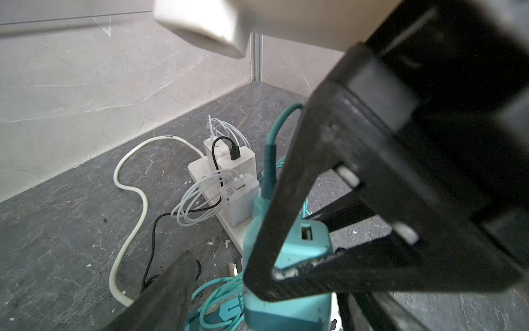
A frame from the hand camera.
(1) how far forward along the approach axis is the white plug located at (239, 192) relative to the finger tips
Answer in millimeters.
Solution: 137
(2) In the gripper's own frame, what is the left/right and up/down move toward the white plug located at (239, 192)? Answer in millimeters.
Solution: 32 left / 61 down
